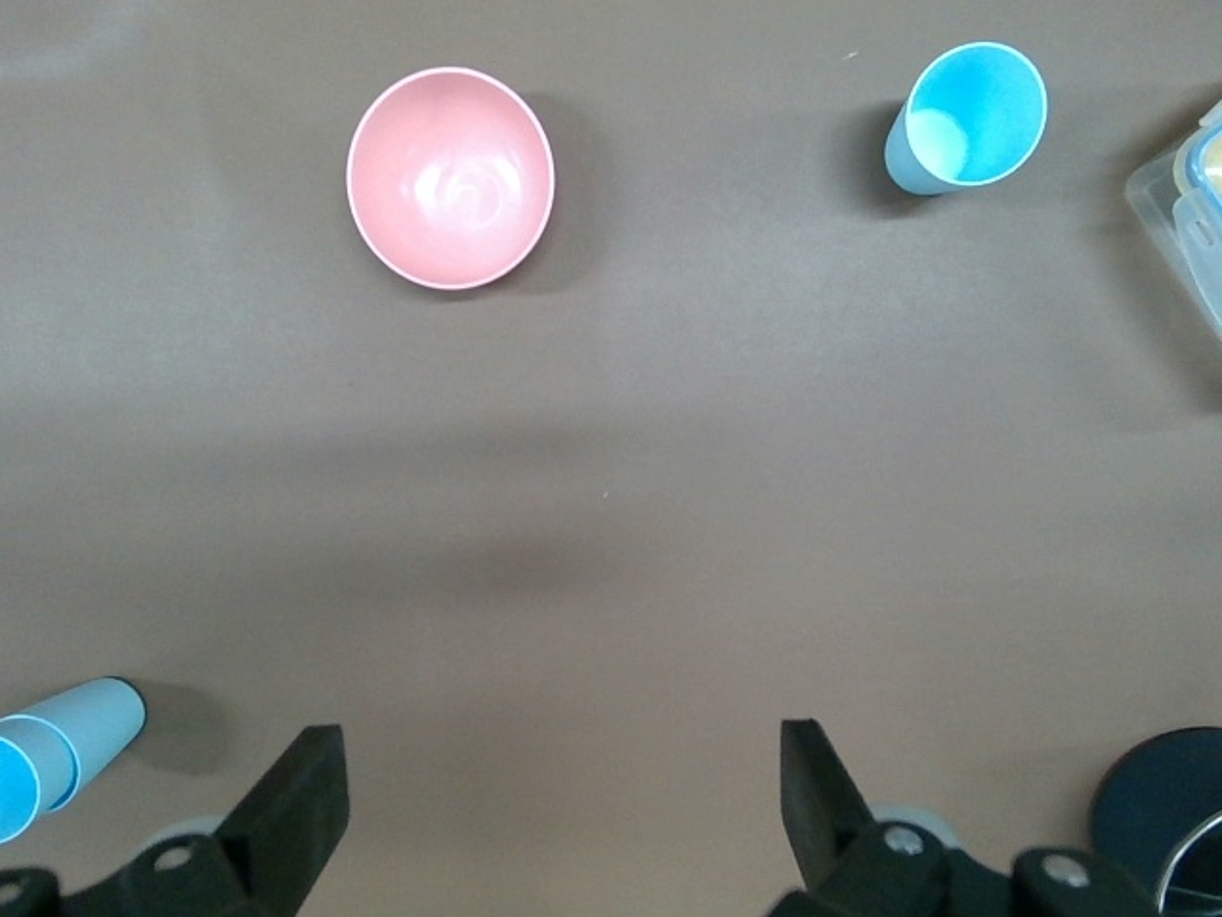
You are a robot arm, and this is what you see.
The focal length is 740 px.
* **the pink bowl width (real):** 5 inches
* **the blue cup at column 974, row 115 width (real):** 3 inches
